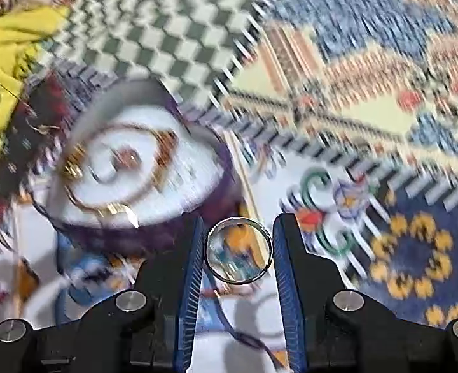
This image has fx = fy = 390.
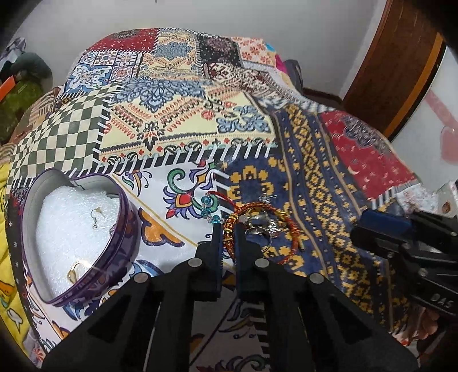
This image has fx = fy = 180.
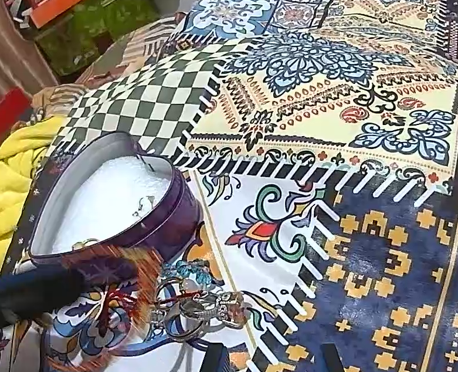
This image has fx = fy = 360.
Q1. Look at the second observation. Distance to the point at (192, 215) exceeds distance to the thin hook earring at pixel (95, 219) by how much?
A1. 1.6 inches

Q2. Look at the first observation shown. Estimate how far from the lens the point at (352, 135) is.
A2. 7.6 inches

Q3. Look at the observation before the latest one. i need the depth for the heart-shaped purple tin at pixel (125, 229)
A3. 3.7 inches

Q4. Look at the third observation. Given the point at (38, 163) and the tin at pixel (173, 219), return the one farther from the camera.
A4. the point at (38, 163)

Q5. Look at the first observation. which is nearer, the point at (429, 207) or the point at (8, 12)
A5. the point at (429, 207)

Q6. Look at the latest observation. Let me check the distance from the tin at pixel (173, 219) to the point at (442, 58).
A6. 11.5 inches

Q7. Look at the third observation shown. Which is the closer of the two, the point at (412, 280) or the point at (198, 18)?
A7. the point at (412, 280)

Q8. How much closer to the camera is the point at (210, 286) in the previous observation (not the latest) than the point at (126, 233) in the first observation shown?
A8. 4.5 inches

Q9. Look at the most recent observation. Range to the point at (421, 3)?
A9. 17.2 inches

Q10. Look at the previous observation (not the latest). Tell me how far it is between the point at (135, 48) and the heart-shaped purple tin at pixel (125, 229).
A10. 22.2 inches

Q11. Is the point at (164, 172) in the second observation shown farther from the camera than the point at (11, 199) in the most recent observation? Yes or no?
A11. no

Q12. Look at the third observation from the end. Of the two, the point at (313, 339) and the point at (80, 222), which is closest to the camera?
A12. the point at (313, 339)

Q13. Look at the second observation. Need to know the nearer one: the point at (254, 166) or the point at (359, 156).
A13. the point at (254, 166)

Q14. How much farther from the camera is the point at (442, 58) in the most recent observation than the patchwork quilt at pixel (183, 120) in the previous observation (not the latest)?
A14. 5.7 inches

